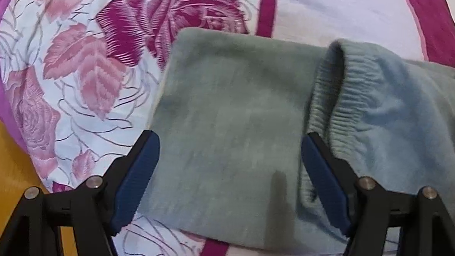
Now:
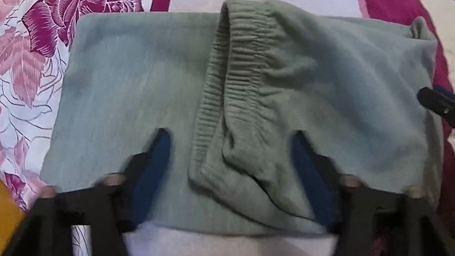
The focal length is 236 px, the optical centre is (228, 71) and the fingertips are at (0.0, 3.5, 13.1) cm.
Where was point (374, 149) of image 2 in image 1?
[432, 181]
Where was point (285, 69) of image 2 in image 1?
[379, 108]
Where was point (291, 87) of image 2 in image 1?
[379, 124]
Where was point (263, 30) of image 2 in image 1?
[370, 74]
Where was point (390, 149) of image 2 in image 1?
[445, 183]
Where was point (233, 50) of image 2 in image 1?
[345, 89]
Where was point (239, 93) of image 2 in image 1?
[341, 128]
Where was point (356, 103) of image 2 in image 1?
[427, 141]
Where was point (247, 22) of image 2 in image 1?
[359, 65]
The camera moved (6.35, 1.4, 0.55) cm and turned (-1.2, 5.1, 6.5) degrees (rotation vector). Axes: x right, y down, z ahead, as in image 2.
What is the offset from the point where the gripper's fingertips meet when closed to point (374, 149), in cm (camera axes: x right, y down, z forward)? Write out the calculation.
Same point in image 1: (432, 181)
Lens distortion: too large to triangulate
Depth ≈ 14.4 cm
Right of the camera ≈ 10.8 cm
Down from the camera ≈ 5.8 cm
Offset = (right, down, depth) - fingertips = (10.8, 5.8, 14.4) - (0.0, 3.5, 13.1) = (10.8, 2.3, 1.3) cm
Would the fingertips close on that exact spot? no
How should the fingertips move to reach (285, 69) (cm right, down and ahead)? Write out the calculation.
Same point in image 1: (379, 108)
Lens distortion: too large to triangulate
Depth ≈ 15.3 cm
Right of the camera = (x - centre x) · depth / focal length = (285 - 228) · 15.3 / 236 = 3.7 cm
Down from the camera = (y - centre y) · depth / focal length = (69 - 71) · 15.3 / 236 = -0.1 cm
Offset = (right, down, depth) - fingertips = (3.7, -0.1, 15.3) - (0.0, 3.5, 13.1) = (3.7, -3.6, 2.2) cm
Would the fingertips close on that exact spot? no
